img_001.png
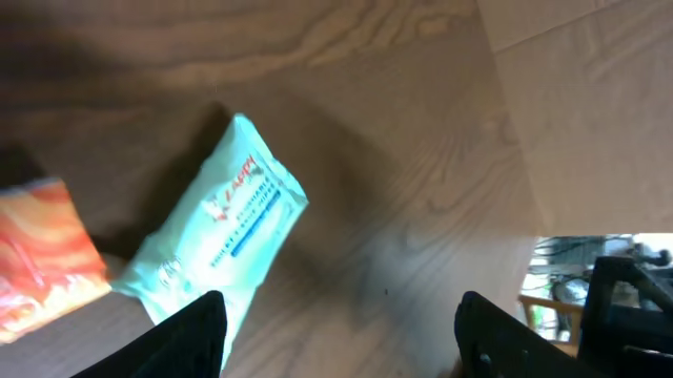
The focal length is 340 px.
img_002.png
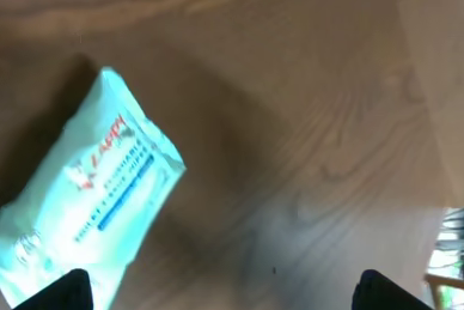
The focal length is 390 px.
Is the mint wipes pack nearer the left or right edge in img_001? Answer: left
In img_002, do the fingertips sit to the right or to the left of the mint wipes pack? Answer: right
